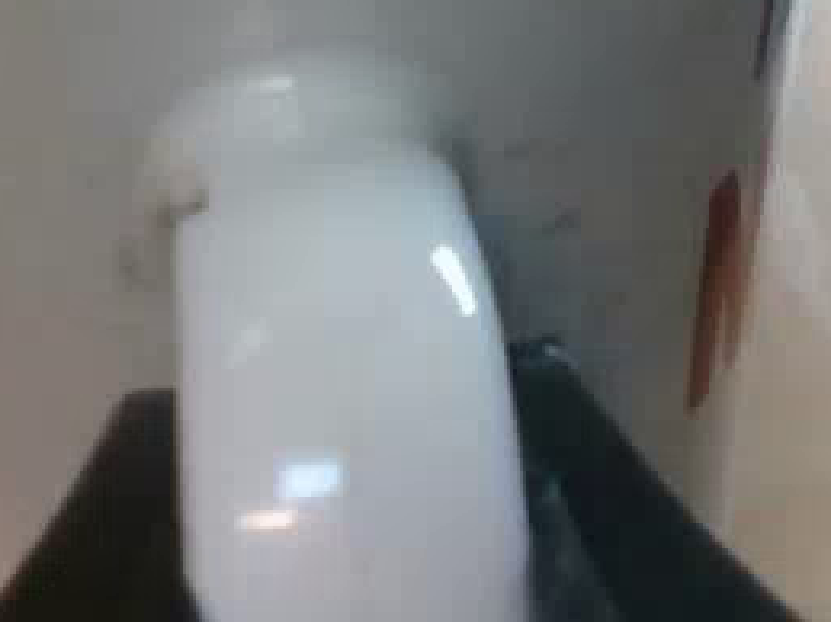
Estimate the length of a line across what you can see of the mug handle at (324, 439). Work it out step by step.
Physical size ≈ 1.6 cm
Edge pixels: (180, 448), (513, 428)
Size in pixels = √((513 - 180)² + (448 - 428)²) = 334 px
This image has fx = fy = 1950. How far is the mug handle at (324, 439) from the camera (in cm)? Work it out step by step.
Distance from the camera = focal length · physical size / size in pixels = 1950 · 1.6 / 334 = 9.3 cm
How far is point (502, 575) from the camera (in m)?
0.09
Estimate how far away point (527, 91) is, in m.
0.12
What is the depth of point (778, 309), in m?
0.34
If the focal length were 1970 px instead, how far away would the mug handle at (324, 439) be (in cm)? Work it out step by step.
Distance from the camera = focal length · physical size / size in pixels = 1970 · 1.6 / 334 = 9.4 cm
